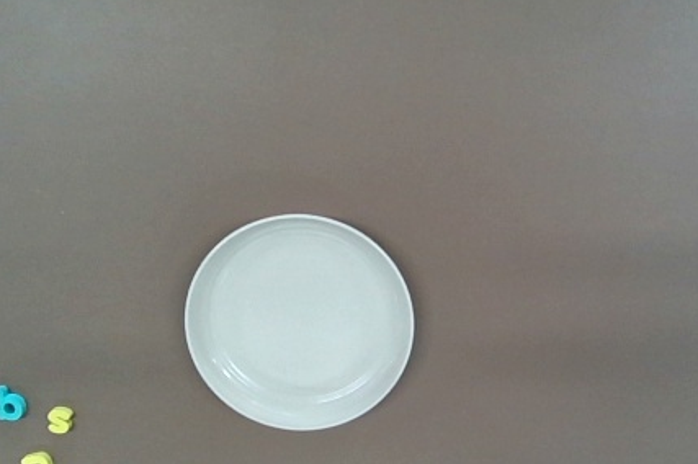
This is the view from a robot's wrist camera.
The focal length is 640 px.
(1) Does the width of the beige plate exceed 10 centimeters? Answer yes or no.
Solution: Yes
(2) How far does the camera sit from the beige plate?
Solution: 57.0 centimeters
